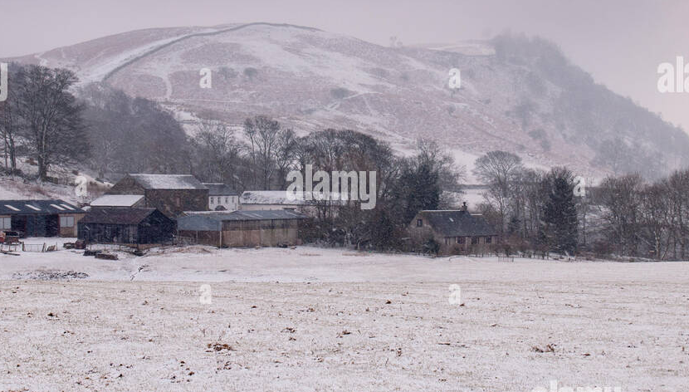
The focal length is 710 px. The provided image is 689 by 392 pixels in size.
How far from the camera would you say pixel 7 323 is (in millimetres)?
23657

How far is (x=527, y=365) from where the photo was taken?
1806cm

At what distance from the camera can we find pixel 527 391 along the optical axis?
1531cm

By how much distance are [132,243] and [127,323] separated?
147 ft

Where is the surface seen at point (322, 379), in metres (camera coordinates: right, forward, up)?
(-0.51, 16.26, -4.27)

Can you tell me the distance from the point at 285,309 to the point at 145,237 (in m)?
44.1

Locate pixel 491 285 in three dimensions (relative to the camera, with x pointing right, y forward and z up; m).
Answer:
(8.33, 40.23, -5.09)

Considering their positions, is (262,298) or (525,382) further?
(262,298)

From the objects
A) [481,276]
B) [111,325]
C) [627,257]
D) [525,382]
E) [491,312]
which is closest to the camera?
[525,382]

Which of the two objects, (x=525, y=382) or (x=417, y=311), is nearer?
(x=525, y=382)

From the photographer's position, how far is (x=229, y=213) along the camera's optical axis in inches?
2946

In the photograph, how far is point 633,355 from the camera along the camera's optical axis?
19.4m

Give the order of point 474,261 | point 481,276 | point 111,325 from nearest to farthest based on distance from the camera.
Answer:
1. point 111,325
2. point 481,276
3. point 474,261

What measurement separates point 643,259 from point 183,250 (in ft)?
158

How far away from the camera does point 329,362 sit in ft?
59.6

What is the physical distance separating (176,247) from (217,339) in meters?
45.6

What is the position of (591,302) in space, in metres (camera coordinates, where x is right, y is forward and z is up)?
(10.92, 31.34, -4.73)

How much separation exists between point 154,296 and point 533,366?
66.9 feet

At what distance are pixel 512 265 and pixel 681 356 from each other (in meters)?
38.9

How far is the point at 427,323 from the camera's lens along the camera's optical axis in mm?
24985

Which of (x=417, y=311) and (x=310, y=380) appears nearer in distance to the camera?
(x=310, y=380)

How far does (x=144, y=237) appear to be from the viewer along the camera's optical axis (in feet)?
226

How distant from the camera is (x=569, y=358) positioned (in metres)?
18.9
